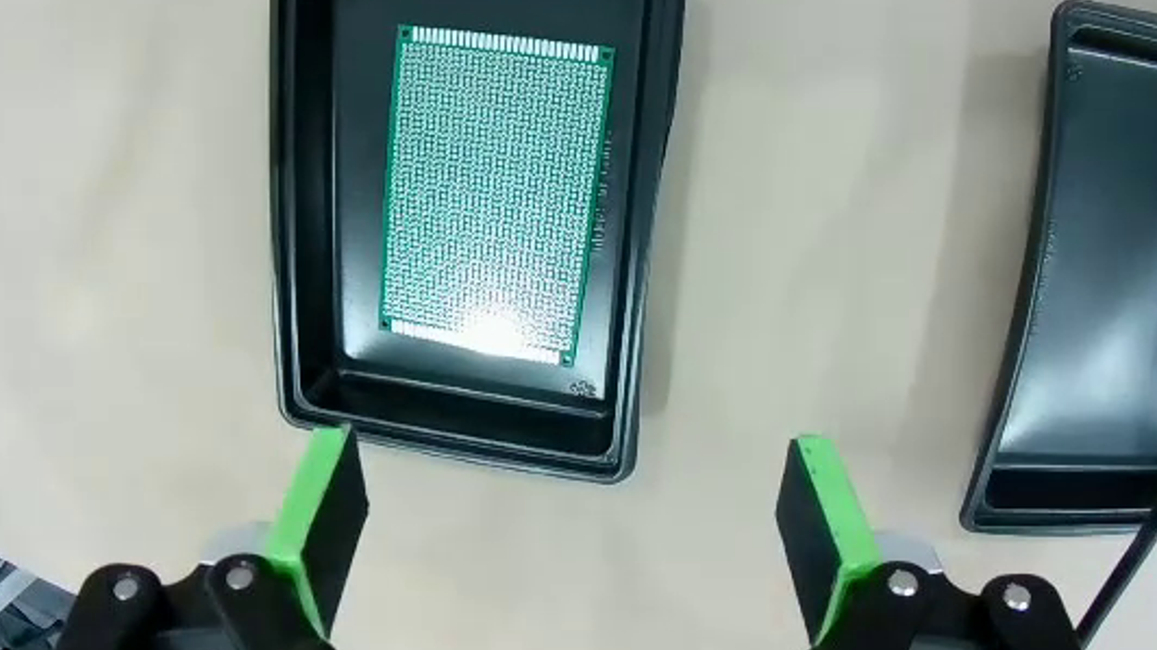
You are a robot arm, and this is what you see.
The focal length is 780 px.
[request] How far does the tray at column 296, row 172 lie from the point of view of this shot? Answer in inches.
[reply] Roughly 11 inches
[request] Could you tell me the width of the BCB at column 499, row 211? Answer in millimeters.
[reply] Roughly 82 millimeters
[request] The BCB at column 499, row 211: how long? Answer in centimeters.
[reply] Roughly 12 centimeters
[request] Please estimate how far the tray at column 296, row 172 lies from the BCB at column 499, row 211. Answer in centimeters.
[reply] Roughly 8 centimeters
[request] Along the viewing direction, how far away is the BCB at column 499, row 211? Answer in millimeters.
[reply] Roughly 284 millimeters
